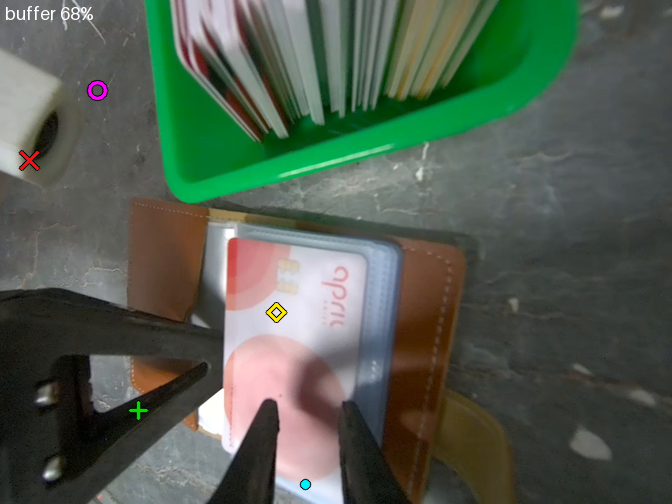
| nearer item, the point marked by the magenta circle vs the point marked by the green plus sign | The point marked by the green plus sign |
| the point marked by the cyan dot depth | 4.0in |
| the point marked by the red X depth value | 3.1in |
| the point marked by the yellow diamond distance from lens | 3.9in |
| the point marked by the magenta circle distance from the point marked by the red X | 5.0in |
